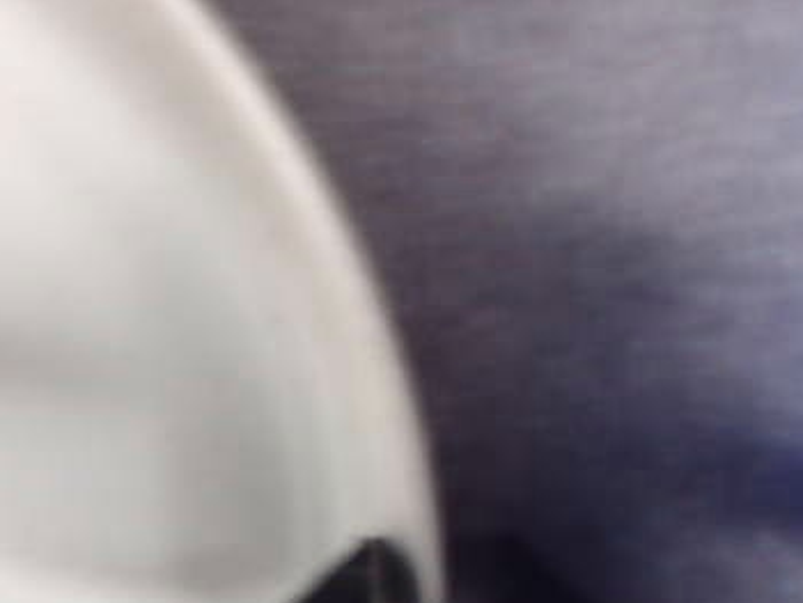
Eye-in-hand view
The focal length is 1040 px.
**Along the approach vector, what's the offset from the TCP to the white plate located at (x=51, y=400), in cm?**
1.6 centimeters

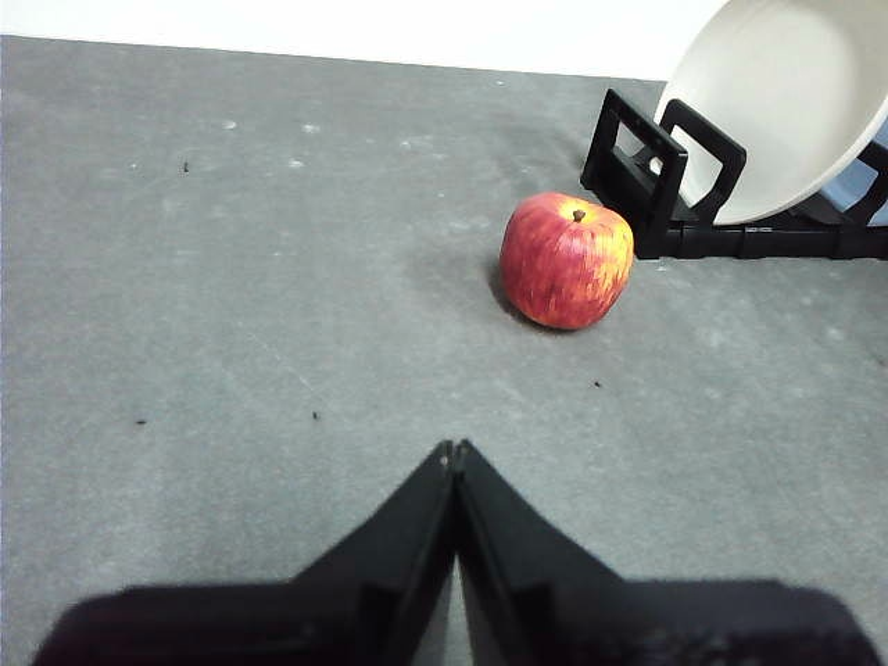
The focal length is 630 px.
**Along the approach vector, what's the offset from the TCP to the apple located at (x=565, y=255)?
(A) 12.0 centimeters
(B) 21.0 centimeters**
B

